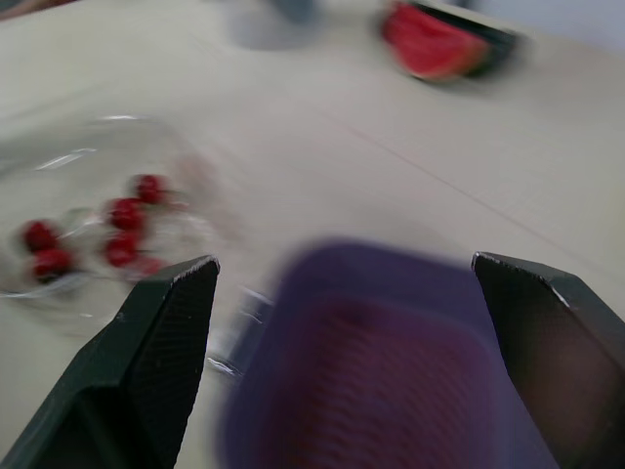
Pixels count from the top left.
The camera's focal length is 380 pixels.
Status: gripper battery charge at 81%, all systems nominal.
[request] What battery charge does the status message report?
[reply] 81%
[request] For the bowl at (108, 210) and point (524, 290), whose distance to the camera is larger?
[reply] I'd go with the bowl at (108, 210).
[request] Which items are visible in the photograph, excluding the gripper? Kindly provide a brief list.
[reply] Purple colander, clear bowl, red round fruits, watermelon slice
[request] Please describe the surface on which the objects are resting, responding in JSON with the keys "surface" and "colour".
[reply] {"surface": "flat tabletop", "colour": "off-white"}
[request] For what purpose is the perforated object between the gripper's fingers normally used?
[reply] Draining or rinsing food
